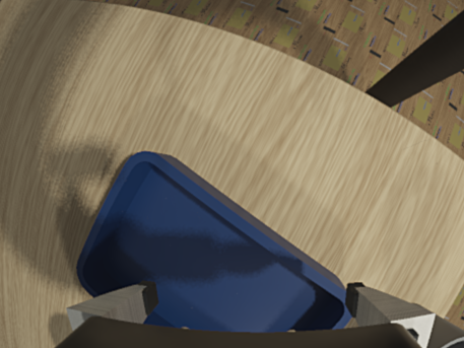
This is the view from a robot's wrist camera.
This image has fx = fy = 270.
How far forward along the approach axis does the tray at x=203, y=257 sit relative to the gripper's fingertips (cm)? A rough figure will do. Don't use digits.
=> eight centimetres
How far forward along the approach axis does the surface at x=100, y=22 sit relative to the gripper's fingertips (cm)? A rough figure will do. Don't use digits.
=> eight centimetres
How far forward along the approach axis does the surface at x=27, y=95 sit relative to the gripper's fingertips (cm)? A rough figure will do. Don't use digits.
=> nine centimetres
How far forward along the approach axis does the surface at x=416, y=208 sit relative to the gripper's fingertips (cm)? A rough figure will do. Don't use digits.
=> eight centimetres
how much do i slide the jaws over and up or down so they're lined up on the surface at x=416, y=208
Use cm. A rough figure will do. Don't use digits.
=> right fourteen centimetres, then up four centimetres
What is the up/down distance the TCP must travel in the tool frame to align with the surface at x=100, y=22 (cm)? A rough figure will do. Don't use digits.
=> up twenty-three centimetres
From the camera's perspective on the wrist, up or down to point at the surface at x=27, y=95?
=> up
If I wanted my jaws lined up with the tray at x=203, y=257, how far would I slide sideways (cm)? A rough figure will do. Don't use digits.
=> left four centimetres
